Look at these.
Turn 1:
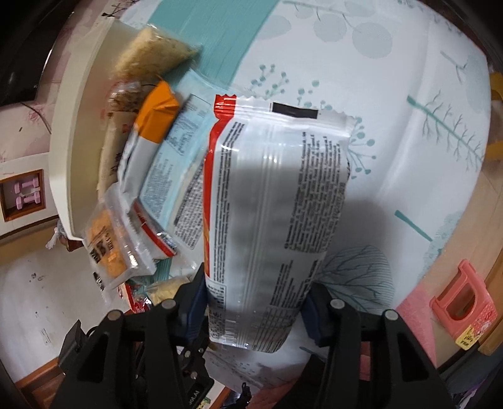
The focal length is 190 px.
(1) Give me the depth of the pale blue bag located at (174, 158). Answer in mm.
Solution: 135
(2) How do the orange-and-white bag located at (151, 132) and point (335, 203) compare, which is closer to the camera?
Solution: point (335, 203)
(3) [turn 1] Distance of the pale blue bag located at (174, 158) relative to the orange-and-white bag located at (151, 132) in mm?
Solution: 30
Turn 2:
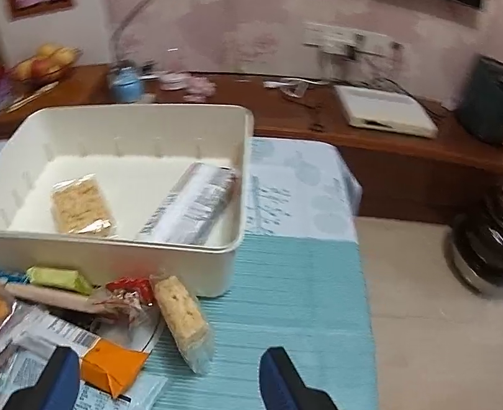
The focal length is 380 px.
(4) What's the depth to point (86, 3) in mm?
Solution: 1145
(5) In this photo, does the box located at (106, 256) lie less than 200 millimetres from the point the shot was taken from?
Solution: no
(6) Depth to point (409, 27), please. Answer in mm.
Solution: 1310
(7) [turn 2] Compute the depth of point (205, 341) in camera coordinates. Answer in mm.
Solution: 291
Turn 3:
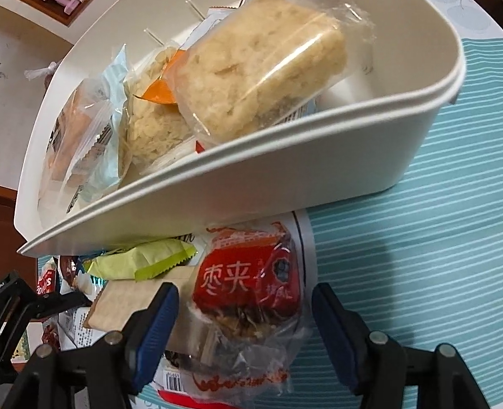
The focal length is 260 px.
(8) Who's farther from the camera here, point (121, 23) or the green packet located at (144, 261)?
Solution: point (121, 23)
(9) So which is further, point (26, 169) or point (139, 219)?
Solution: point (26, 169)
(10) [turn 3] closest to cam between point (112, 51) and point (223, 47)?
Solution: point (223, 47)
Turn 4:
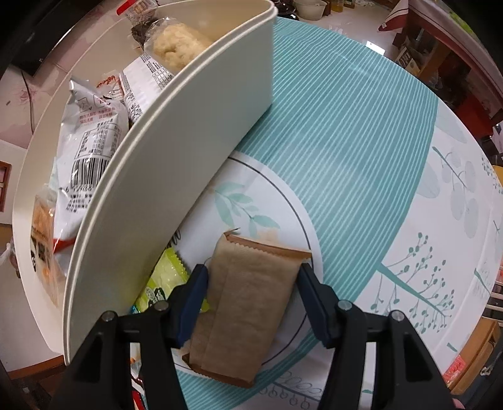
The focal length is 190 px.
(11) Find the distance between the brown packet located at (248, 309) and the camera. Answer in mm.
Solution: 122
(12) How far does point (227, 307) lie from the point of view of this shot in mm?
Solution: 124
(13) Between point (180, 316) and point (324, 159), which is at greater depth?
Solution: point (324, 159)
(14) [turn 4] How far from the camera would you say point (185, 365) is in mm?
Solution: 144
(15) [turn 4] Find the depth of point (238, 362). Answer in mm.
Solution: 120
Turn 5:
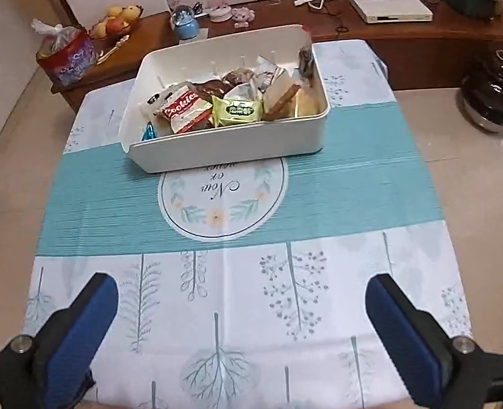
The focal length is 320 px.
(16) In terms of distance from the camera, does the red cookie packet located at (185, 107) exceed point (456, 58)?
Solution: no
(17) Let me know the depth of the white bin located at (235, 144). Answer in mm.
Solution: 434
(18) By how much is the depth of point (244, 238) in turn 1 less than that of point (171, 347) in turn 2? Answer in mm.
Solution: 259
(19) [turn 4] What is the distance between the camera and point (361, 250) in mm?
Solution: 132
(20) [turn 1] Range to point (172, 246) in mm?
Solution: 194
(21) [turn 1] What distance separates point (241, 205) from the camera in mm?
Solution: 66
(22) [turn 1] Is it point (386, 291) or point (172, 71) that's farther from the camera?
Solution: point (172, 71)
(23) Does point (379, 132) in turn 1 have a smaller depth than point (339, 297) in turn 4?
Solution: yes
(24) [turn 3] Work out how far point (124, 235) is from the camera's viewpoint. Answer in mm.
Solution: 124
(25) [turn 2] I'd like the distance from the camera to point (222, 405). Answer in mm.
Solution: 294
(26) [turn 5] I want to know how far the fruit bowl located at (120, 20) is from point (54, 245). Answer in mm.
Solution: 1033
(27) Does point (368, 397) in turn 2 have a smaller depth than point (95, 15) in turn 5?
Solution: yes
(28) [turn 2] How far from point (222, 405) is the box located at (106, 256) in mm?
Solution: 168
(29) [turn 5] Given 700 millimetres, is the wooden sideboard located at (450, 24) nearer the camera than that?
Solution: no
